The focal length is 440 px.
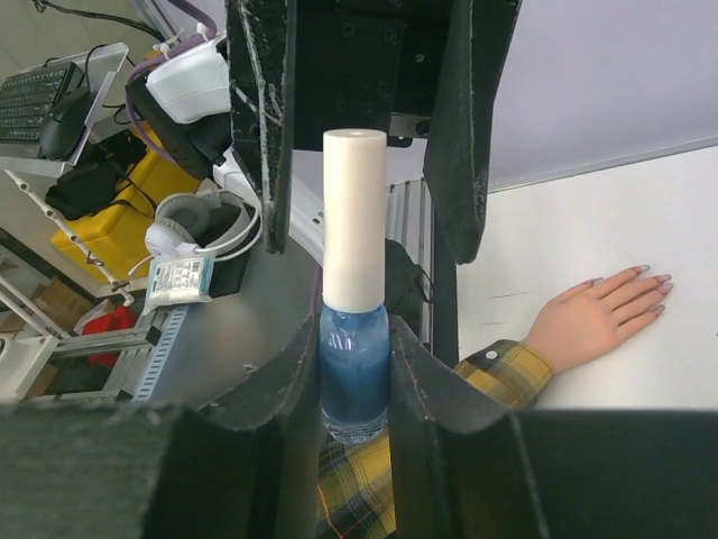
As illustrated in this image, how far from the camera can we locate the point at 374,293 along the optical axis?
11.3 cm

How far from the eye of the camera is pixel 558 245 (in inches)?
23.43

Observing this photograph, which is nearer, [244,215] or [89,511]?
[89,511]

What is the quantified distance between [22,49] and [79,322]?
1391mm

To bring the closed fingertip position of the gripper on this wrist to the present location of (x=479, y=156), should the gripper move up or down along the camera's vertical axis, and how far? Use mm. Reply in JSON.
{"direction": "up", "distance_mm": 50}

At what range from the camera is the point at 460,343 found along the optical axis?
0.559 meters

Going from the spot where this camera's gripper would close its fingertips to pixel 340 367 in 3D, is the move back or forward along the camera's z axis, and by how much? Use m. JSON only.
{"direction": "back", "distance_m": 0.034}

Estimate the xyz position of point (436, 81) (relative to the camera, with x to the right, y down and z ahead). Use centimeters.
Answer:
(3.0, -7.7, 17.3)

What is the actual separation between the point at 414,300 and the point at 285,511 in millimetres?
529

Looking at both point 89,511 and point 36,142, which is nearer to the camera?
point 89,511

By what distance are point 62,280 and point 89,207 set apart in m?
0.467

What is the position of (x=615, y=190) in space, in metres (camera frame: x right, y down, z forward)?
(0.363, -0.120, 0.618)

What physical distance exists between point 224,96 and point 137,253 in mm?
2233

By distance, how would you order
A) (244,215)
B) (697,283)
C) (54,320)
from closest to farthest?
(697,283)
(244,215)
(54,320)

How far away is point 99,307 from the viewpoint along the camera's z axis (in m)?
2.375

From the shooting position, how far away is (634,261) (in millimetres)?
537

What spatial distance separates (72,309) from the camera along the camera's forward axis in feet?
7.900

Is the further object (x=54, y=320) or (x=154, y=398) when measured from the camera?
(x=54, y=320)

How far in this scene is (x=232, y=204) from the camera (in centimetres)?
89.1

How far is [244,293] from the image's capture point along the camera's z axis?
0.775 meters

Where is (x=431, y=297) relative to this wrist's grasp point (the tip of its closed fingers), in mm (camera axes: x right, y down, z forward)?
(103, 14, 475)

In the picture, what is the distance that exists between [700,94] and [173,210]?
2.942 feet

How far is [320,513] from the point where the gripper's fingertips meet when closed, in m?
0.348

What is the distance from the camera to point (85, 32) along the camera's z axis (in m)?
2.348

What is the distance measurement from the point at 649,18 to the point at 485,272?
0.387 m

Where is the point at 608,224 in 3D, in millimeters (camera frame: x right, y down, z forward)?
(336, -69, 587)

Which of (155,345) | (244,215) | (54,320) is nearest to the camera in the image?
(155,345)
